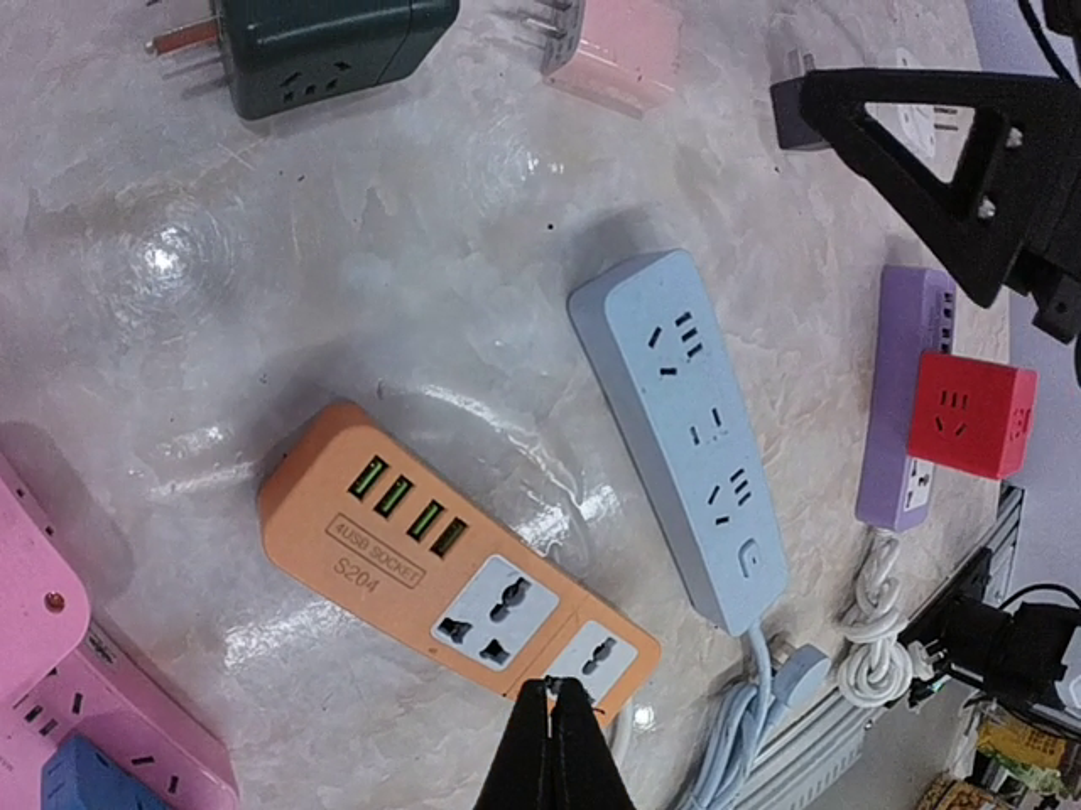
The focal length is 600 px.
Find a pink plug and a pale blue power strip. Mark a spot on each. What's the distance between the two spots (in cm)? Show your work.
Pink plug: at (613, 49), depth ~ 17.6 cm
Pale blue power strip: at (644, 319), depth ~ 19.8 cm
Gap across the image ~ 9.2 cm
Depth gap = 19.8 - 17.6 = 2.2 cm
Straight-line distance = sqrt(gap across the image**2 + depth gap**2) = sqrt(9.2**2 + 2.2**2) = 9.5 cm
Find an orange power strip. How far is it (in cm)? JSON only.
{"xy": [362, 522], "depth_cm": 15.9}
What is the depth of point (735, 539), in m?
0.238
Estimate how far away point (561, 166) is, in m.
0.204
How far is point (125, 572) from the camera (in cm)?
15.4
